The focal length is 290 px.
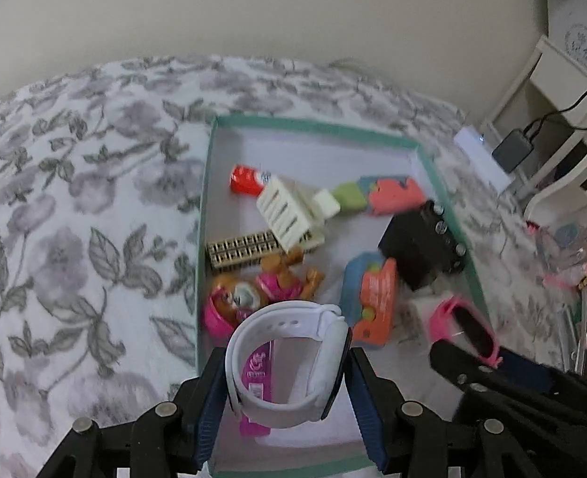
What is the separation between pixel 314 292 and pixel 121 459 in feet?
0.513

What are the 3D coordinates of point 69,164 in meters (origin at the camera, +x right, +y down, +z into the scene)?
(-0.240, -0.092, 0.237)

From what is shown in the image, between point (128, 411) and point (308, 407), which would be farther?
point (128, 411)

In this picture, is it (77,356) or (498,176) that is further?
(498,176)

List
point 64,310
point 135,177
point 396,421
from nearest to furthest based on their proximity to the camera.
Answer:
point 396,421 < point 64,310 < point 135,177

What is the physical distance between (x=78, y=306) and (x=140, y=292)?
0.181 ft

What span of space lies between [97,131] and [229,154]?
17.4 cm

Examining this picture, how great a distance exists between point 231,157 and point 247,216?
72 mm

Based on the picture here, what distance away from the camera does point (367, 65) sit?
461 millimetres

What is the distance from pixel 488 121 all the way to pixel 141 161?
0.685 meters

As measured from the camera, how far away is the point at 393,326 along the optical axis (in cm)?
20.8

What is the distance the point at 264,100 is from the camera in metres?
0.336

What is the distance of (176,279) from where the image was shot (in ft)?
0.655

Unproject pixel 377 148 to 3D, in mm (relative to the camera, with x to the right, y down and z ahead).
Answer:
(97, -106, 314)

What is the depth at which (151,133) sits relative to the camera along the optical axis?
0.275m

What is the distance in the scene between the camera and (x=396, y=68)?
0.463 meters

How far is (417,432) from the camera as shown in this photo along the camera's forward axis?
0.058m

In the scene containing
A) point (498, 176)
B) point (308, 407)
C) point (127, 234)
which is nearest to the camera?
point (308, 407)

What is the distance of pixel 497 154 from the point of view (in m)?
0.351

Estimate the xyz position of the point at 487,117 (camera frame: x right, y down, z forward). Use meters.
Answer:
(0.450, -0.303, 0.524)

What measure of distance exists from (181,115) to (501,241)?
424 millimetres

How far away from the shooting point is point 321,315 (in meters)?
0.130

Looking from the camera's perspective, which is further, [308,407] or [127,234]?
[127,234]
